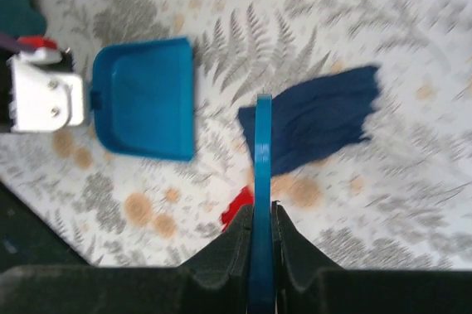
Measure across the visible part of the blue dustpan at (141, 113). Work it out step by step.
True span ~ 12.5 cm
Edges: (141, 42), (141, 156)
Apparent span = 156 - 42 = 114 px
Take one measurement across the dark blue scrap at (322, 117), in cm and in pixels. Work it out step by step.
True span ~ 7.2 cm
Edges: (308, 80), (336, 151)
Apparent span = sqrt((336 - 308)**2 + (151 - 80)**2) = 76 px
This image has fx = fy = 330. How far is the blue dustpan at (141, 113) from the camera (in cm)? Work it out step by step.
Depth = focal length * true span / apparent span = 330 * 12.5 / 114 = 36.2 cm
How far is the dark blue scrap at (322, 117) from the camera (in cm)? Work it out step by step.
Depth = focal length * true span / apparent span = 330 * 7.2 / 76 = 31.3 cm
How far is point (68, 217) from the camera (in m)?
0.434
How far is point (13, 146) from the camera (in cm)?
46.2
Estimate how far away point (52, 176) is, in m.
0.439
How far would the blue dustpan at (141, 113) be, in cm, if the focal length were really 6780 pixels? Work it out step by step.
Depth = focal length * true span / apparent span = 6780 * 12.5 / 114 = 743.4 cm
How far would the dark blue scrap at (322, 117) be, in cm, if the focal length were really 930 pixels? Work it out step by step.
Depth = focal length * true span / apparent span = 930 * 7.2 / 76 = 88.1 cm
